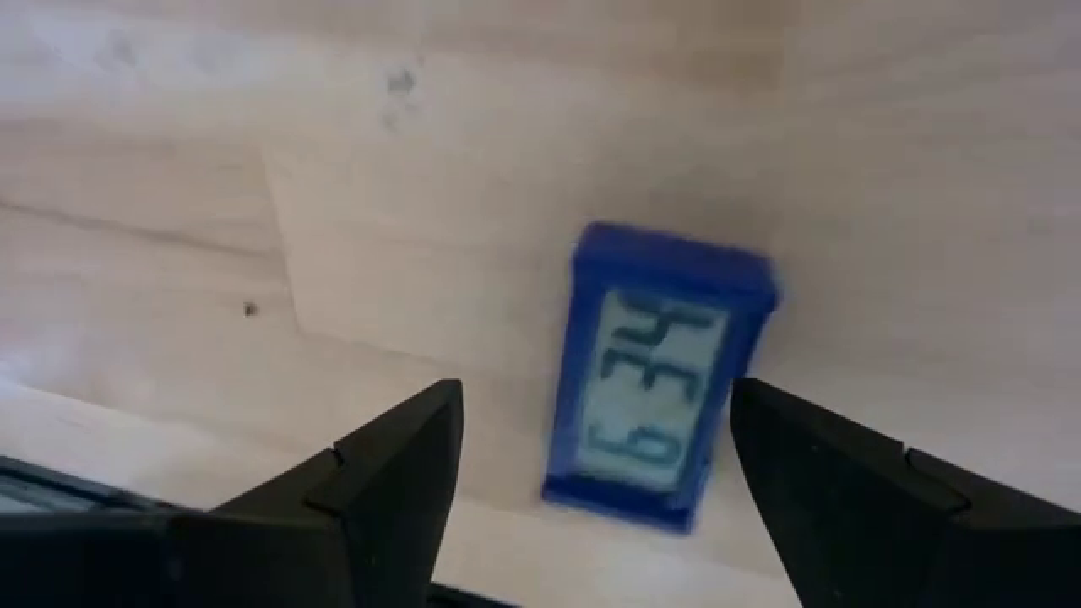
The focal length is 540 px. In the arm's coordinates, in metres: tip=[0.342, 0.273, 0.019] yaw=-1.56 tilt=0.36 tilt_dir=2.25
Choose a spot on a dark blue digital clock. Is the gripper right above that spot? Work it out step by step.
Dark blue digital clock: pixel (662, 375)
Going straight down, the gripper lands at: (594, 398)
Gap right in the image ≈ 0.013 m
Gap up in the image ≈ 0.009 m
Image right, in the arm's axes = (cos(yaw), sin(yaw)) = (cos(-1.56), sin(-1.56)) = (0.011, -1.000)
Image up, in the arm's axes = (-sin(yaw), cos(yaw)) = (1.000, 0.011)
Move = gap right × image right + gap up × image up = 0.013 × (0.011, -1.000) + 0.009 × (1.000, 0.011) = (0.009, -0.013) m
New position = tip + move = (0.342, 0.273) + (0.009, -0.013) = (0.351, 0.260) m
Length of the move = √(0.009² + (-0.013)²) = 0.016 m
Lined up (within 0.02 m)? 0.016 < 0.02, so yes
